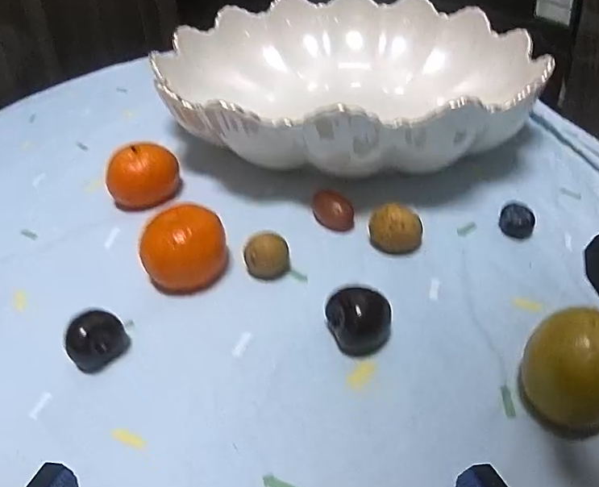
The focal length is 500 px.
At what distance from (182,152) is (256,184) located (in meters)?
0.08

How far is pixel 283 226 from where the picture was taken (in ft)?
0.92

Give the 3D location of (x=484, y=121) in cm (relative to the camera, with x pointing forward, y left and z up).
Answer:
(25.4, -10.2, 7.0)

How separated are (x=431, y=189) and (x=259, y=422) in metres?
0.18

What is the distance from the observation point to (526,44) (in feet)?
1.10

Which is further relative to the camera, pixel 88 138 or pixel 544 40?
pixel 544 40

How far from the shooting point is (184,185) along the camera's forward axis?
31.9 centimetres

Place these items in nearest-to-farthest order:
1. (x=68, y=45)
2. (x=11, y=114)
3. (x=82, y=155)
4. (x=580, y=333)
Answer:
(x=580, y=333), (x=82, y=155), (x=11, y=114), (x=68, y=45)

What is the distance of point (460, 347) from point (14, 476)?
203mm

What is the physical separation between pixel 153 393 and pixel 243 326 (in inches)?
2.03

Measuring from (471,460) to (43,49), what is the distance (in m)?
0.71

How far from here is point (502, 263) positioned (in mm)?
249

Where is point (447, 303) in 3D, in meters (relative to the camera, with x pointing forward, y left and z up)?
(0.229, -0.071, -0.027)

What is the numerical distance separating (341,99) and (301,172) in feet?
0.35

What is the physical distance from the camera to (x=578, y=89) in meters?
0.51

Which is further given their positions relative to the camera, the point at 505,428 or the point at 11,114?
the point at 11,114

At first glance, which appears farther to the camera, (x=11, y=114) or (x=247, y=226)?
(x=11, y=114)

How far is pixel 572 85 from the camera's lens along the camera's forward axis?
0.52 meters

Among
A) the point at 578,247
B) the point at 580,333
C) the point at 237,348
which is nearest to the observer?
the point at 580,333

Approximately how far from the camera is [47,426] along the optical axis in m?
0.18

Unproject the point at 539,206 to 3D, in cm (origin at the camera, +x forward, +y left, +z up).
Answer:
(28.4, -15.0, 2.8)

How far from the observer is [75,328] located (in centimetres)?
20.1

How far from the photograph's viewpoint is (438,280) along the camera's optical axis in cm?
24.1
